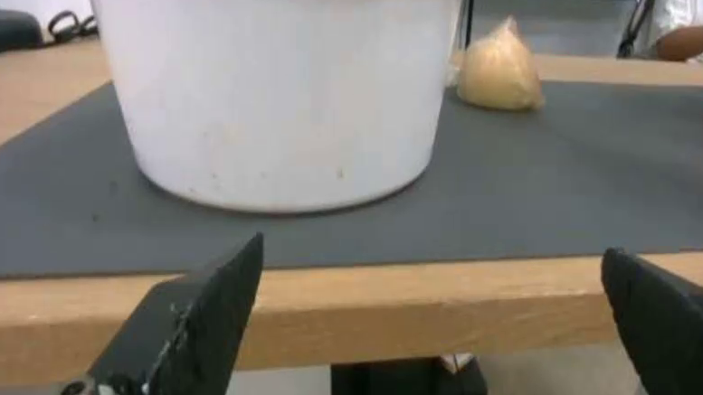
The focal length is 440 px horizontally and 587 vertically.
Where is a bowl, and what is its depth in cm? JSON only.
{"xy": [271, 79], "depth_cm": 20.7}
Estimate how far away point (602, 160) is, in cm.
35.2
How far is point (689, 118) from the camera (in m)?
0.47
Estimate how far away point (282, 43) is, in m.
0.20
